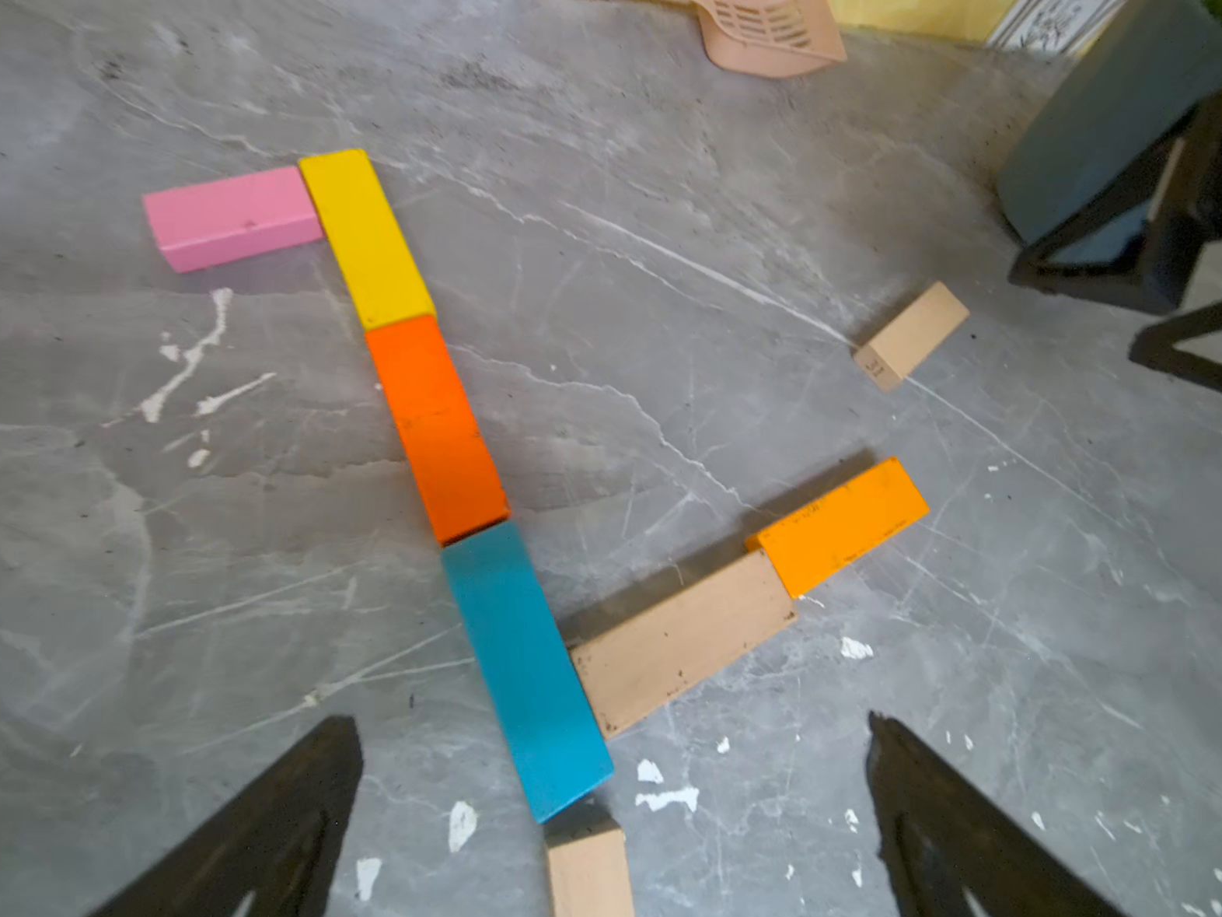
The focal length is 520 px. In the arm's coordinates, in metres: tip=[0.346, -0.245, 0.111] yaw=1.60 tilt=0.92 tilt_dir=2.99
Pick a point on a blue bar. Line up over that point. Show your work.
Blue bar: pixel (554, 736)
Spot straight below the gripper: (542, 729)
Offset right in the image ≈ 0.004 m
Offset up in the image ≈ -0.002 m
Image right, in the arm's axes = (cos(yaw), sin(yaw)) = (cos(1.60), sin(1.60)) = (-0.029, 1.000)
Image up, in the arm's axes = (-sin(yaw), cos(yaw)) = (-1.000, -0.029)
Move = offset right × image right + offset up × image up = 0.004 × (-0.029, 1.000) + (-0.002) × (-1.000, -0.029) = (0.002, 0.004) m
Target = tip + move = (0.346, -0.245) + (0.002, 0.004) = (0.348, -0.241) m
Distance to move = √(0.002² + 0.004²) = 0.004 m
Already lined up (within 0.02 m)? 0.004 < 0.02, so yes
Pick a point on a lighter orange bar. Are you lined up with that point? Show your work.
Lighter orange bar: pixel (824, 536)
Spot straight below the gripper: (542, 729)
Offset right in the image ≈ 0.117 m
Offset up in the image ≈ 0.069 m
Image right, in the arm's axes = (cos(yaw), sin(yaw)) = (cos(1.60), sin(1.60)) = (-0.029, 1.000)
Image up, in the arm's axes = (-sin(yaw), cos(yaw)) = (-1.000, -0.029)
Move = offset right × image right + offset up × image up = 0.117 × (-0.029, 1.000) + 0.069 × (-1.000, -0.029) = (-0.072, 0.115) m
Target = tip + move = (0.346, -0.245) + (-0.072, 0.115) = (0.274, -0.130) m
Distance to move = √((-0.072)² + 0.115²) = 0.136 m
Lined up (within 0.02 m)? 0.136 ≥ 0.02, so no
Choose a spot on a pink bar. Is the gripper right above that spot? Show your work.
Pink bar: pixel (232, 218)
Spot straight below the gripper: (542, 729)
Offset right in the image ≈ -0.139 m
Offset up in the image ≈ 0.181 m
Image right, in the arm's axes = (cos(yaw), sin(yaw)) = (cos(1.60), sin(1.60)) = (-0.029, 1.000)
Image up, in the arm's axes = (-sin(yaw), cos(yaw)) = (-1.000, -0.029)
Move = offset right × image right + offset up × image up = -0.139 × (-0.029, 1.000) + 0.181 × (-1.000, -0.029) = (-0.177, -0.144) m
Target = tip + move = (0.346, -0.245) + (-0.177, -0.144) = (0.169, -0.389) m
Distance to move = √((-0.177)² + (-0.144)²) = 0.228 m
Lined up (within 0.02 m)? 0.228 ≥ 0.02, so no
